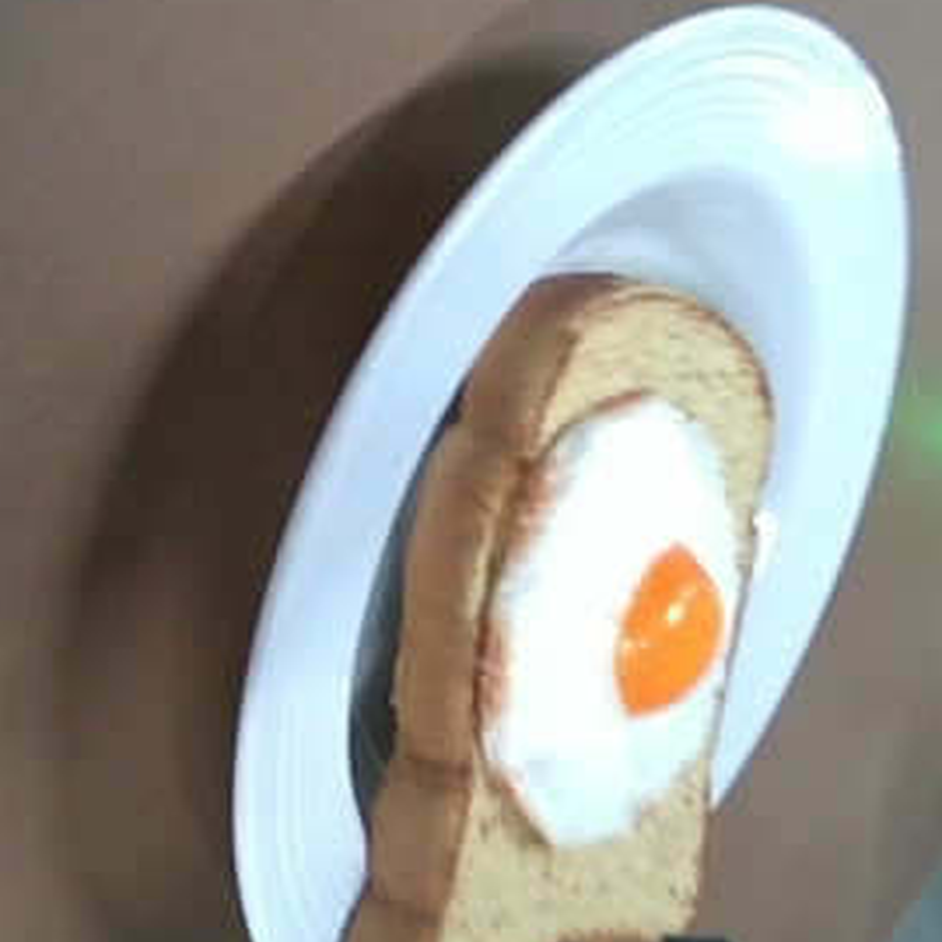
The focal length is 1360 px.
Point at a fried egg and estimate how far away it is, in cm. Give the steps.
Location: (618, 586)
Opposite edges: (576, 842), (647, 396)
Size in the image = sqrt((647 - 576)^2 + (842 - 396)^2) = 452 px
Real size: about 8.9 cm
Distance from the camera = focal length * real size / size in the image = 1360 * 8.9 / 452 = 26.8 cm
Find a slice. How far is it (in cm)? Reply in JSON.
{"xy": [467, 898], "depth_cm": 24.7}
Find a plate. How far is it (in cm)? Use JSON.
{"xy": [719, 166], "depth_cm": 25.4}
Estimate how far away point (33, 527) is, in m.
0.204
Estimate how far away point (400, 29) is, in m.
0.223
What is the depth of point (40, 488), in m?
0.203
